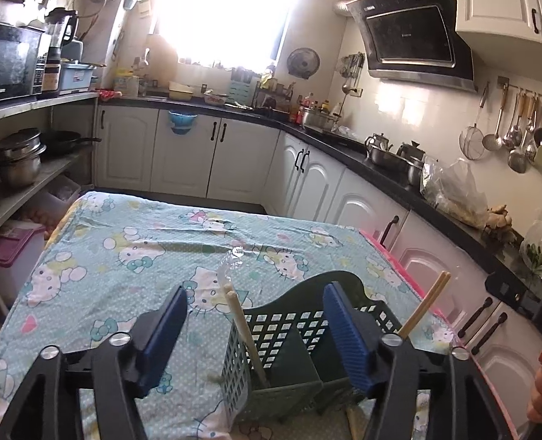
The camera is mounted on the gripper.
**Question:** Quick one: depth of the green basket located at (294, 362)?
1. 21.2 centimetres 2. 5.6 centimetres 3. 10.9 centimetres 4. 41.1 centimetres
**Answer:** 1

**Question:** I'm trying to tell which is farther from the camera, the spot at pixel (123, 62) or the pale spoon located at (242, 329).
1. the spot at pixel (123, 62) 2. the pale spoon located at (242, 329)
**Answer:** 1

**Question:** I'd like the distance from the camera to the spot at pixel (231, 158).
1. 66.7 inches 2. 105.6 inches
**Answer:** 1

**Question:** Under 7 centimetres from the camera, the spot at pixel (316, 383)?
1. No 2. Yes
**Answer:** 1

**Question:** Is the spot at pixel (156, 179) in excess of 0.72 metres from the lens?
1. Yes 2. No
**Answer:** 1

